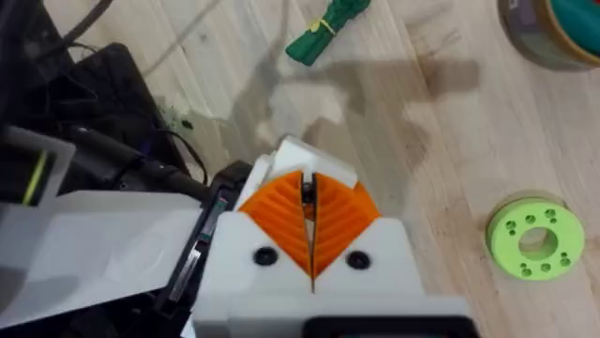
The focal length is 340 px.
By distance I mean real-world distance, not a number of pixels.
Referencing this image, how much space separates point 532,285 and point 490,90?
0.745 ft

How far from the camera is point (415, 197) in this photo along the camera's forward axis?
382 mm

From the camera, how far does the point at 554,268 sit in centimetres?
35.8

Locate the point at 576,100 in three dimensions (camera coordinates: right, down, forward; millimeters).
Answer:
(269, -62, 338)

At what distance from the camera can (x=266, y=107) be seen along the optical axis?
0.38m

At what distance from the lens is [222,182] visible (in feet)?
0.66

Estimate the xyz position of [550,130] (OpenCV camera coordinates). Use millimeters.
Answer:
(250, -34, 347)

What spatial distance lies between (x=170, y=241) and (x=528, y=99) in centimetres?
35.3

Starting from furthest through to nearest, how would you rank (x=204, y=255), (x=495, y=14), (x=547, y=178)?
(x=547, y=178) > (x=495, y=14) > (x=204, y=255)

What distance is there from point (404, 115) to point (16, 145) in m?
0.33

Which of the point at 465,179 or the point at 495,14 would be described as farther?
the point at 465,179

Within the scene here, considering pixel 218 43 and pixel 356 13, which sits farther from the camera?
pixel 218 43

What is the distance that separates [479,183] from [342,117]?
0.536ft

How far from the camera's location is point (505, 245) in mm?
360

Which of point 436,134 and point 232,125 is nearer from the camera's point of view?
point 436,134

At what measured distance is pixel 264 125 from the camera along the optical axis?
388 millimetres

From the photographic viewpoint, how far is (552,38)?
0.835ft

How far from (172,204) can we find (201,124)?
0.737ft

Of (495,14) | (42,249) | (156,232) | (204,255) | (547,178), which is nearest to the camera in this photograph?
(42,249)

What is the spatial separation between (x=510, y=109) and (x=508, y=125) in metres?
0.02

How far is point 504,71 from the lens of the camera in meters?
0.34

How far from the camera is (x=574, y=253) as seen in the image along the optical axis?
352 mm

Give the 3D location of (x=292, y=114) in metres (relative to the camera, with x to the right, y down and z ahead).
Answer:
(-0.012, -0.055, 0.380)
